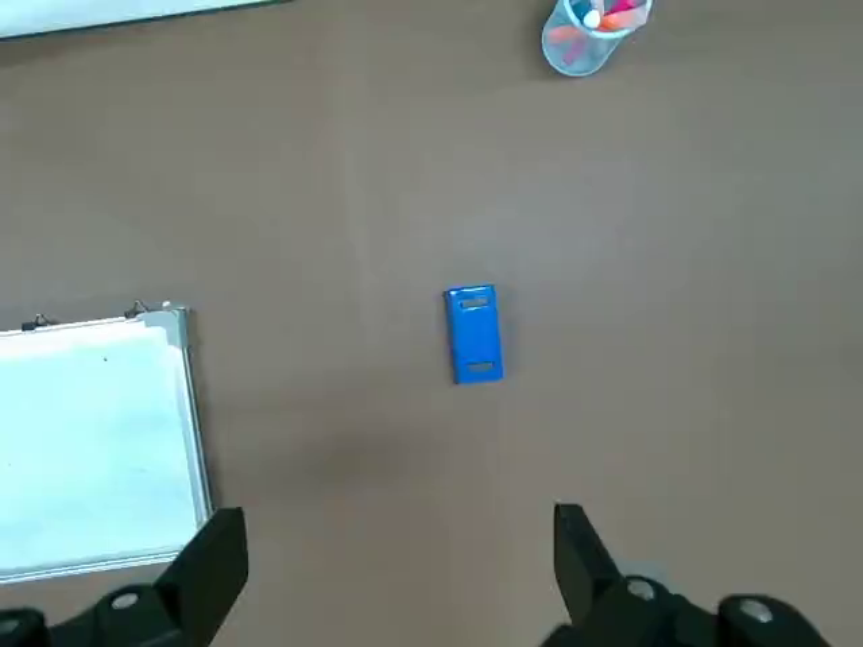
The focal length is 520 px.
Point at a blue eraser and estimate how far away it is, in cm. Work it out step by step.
Pixel: (472, 306)
Edges: (469, 286), (479, 382)
Span in the image = √((479 − 469)² + (382 − 286)²) = 97 px
Physical span ≈ 10.9 cm
Distance = focal length × physical span ÷ span in the image = 520 × 10.9 ÷ 97 = 58.4 cm
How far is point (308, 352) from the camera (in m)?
0.616
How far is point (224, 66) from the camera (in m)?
0.599
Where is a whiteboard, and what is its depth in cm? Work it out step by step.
Pixel: (103, 479)
Edges: (77, 324), (108, 568)
Span in the image = √((108 − 77)² + (568 − 324)²) = 246 px
Physical span ≈ 29.4 cm
Distance = focal length × physical span ÷ span in the image = 520 × 29.4 ÷ 246 = 62.1 cm
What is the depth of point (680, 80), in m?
0.606
